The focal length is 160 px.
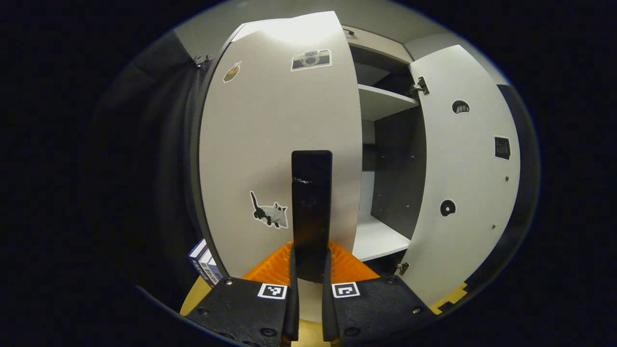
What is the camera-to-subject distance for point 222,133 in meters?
0.180

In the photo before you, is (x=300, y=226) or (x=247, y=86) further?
(x=247, y=86)

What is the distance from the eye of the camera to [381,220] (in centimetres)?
52.0

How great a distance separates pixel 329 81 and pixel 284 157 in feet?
0.349

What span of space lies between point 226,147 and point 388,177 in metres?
0.494

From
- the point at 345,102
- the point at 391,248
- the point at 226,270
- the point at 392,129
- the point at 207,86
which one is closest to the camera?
the point at 345,102

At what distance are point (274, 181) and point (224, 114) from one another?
0.133 metres

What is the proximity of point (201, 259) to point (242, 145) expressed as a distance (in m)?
0.462

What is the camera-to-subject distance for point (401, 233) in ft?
1.275

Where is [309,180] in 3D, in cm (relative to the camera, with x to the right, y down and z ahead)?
(0.1, 0.4, 10.3)

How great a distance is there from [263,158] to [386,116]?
47.9cm

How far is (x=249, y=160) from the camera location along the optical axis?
0.545 ft

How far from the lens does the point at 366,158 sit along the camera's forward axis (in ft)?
1.861

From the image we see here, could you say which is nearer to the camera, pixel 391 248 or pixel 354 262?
pixel 354 262

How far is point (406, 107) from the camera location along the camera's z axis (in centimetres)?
32.9

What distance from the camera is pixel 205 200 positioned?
21.2 centimetres

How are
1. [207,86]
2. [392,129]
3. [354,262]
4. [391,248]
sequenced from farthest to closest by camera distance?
[392,129] → [391,248] → [207,86] → [354,262]

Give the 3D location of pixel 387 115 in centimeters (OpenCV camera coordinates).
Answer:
(26.7, -23.0, 43.5)

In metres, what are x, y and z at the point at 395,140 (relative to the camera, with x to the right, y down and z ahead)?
(0.278, -0.128, 0.427)

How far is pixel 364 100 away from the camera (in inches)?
13.38

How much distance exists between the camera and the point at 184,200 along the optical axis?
0.568m

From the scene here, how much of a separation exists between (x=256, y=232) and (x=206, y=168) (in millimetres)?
134

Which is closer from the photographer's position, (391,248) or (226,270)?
(226,270)
